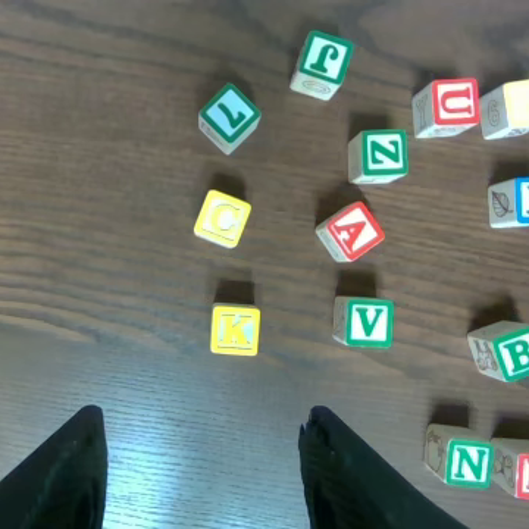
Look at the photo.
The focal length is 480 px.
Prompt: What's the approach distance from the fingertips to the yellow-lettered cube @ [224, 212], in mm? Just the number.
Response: 221

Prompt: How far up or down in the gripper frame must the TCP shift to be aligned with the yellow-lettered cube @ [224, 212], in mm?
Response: down: 33

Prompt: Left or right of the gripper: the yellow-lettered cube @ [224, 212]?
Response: right

